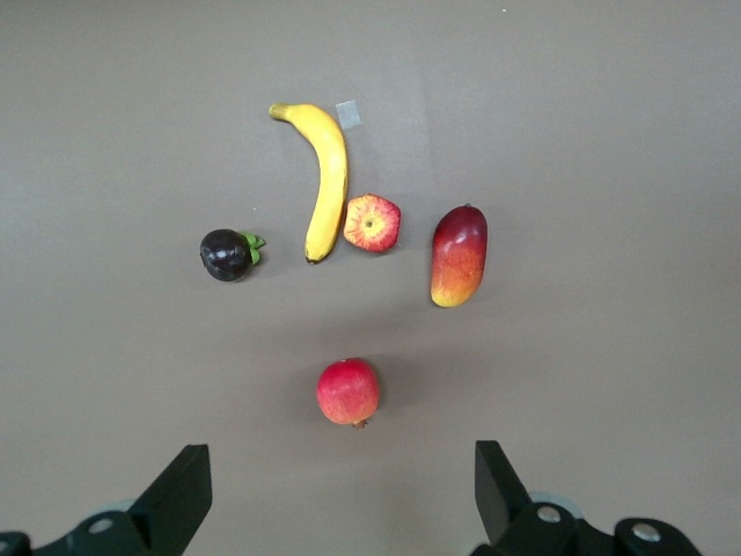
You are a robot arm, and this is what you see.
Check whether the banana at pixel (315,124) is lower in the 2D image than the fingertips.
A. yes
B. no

B

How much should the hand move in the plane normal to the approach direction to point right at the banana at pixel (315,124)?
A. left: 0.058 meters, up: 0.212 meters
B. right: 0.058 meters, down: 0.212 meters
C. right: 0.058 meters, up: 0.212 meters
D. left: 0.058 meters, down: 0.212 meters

A

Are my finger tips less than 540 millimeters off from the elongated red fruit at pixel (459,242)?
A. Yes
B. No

A

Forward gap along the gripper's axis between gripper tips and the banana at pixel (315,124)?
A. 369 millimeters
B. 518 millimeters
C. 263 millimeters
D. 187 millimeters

A

